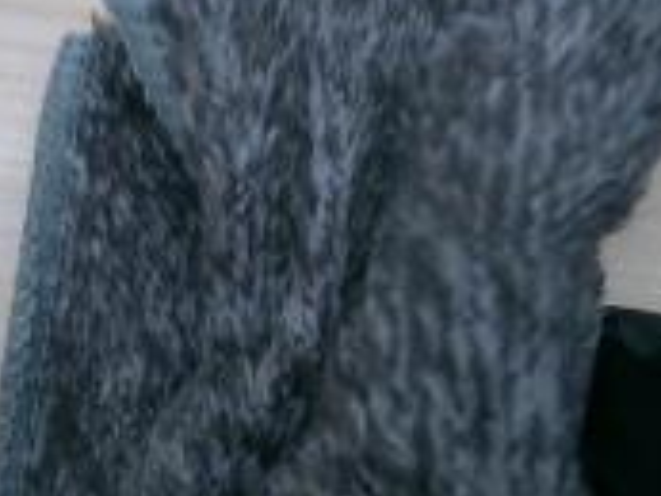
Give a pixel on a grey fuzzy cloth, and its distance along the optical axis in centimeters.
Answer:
[357,326], 8.7 centimeters

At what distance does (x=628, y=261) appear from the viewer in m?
0.158

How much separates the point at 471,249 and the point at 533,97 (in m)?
0.019

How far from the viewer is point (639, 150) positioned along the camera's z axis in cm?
9.6

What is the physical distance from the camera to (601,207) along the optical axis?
0.093 meters

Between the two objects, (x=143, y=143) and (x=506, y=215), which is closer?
(x=506, y=215)

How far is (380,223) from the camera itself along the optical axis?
0.311ft

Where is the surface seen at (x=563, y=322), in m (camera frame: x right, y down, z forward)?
(0.022, 0.008, 0.088)

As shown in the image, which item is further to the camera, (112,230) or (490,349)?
(112,230)

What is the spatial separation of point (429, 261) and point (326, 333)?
1.4 centimetres

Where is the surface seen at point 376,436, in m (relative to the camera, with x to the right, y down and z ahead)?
(0.004, 0.018, 0.079)

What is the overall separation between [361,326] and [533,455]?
0.020m

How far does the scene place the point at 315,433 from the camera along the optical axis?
0.279ft

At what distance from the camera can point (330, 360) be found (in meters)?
0.089

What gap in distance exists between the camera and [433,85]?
0.098 m

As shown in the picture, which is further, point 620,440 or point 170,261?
point 170,261

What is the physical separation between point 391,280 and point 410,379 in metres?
0.011

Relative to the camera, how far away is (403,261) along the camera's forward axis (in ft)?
0.287
